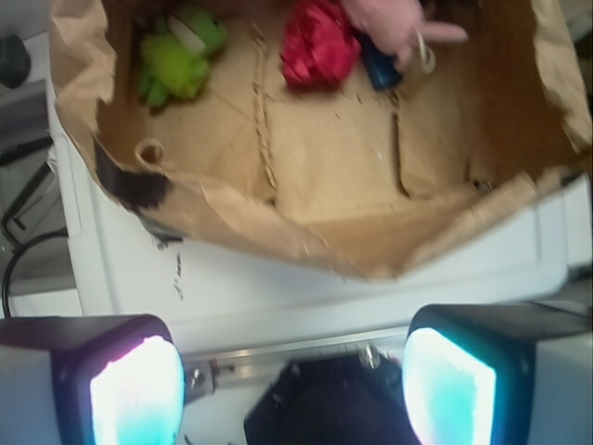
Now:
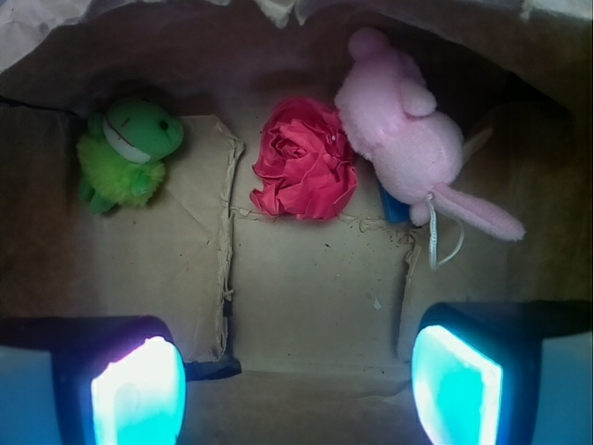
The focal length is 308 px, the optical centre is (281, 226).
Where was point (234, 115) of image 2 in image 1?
[260, 25]
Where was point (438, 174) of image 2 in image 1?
[413, 26]
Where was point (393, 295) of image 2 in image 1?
[387, 145]
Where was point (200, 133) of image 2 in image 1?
[235, 39]
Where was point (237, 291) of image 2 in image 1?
[274, 160]
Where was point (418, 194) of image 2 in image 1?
[402, 41]
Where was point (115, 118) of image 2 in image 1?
[183, 15]
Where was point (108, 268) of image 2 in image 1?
[155, 160]
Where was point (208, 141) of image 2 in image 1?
[241, 45]
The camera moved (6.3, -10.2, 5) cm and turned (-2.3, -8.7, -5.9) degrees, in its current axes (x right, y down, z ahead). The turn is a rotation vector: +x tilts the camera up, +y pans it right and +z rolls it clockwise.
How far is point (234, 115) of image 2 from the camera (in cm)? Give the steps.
Match in image 1: (260, 25)
Lens distortion: too large to triangulate
Depth by eye ≈ 17.7 cm
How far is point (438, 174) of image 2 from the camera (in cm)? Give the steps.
Match in image 1: (413, 26)
Lens distortion: too large to triangulate
Depth by eye ≈ 11.2 cm
